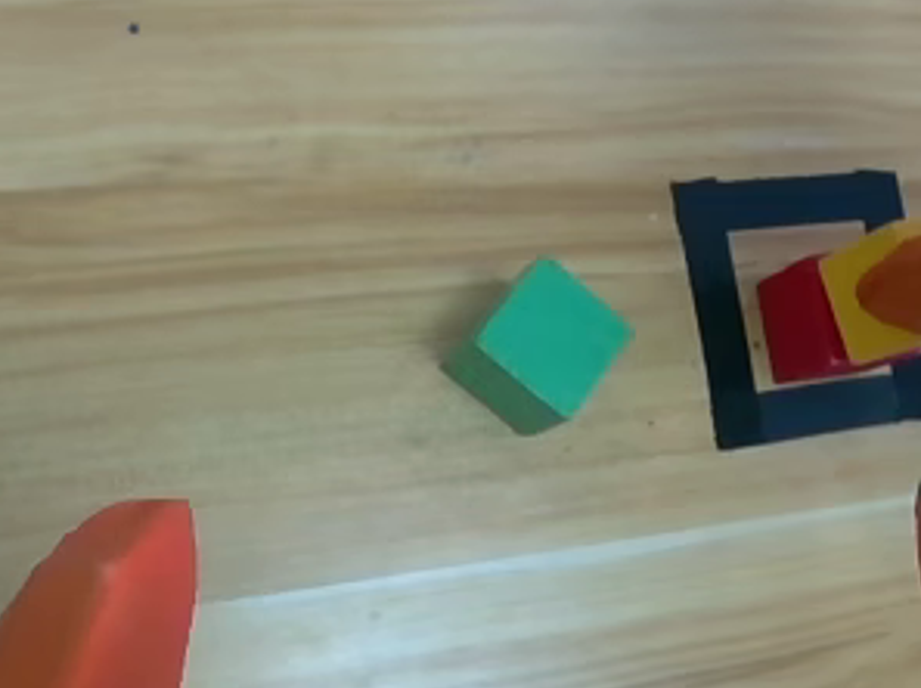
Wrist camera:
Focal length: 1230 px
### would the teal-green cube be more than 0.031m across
Yes

